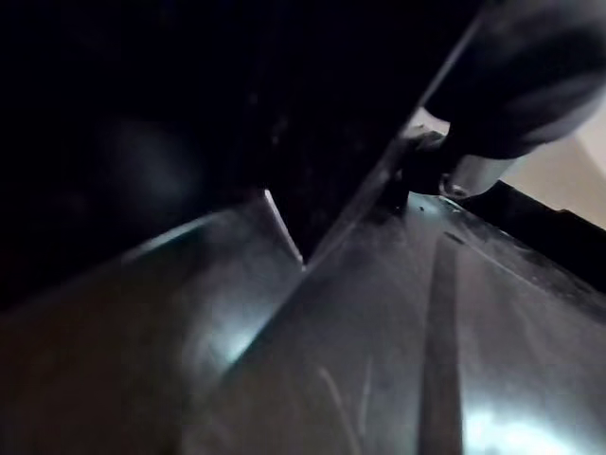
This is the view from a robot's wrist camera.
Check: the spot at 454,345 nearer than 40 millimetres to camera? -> No
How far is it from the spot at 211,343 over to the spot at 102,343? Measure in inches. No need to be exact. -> Approx. 1 inch
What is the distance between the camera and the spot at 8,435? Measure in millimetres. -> Approx. 48 millimetres
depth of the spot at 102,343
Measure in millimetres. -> Approx. 63 millimetres
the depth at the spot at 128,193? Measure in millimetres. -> Approx. 76 millimetres
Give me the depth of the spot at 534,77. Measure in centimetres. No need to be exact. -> Approx. 8 centimetres
